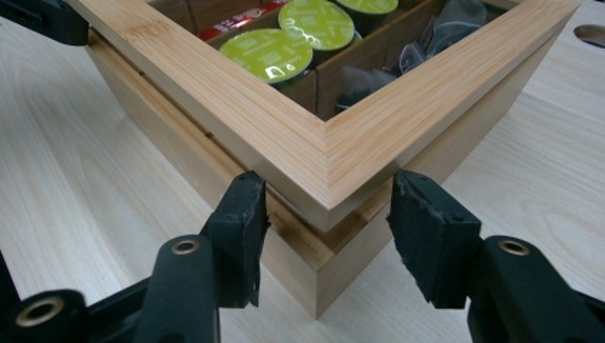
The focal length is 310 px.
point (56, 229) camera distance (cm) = 20.0
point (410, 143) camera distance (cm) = 9.2
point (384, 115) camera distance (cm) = 9.9
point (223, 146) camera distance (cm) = 12.8
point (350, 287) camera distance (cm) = 17.3
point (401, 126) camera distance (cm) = 9.6
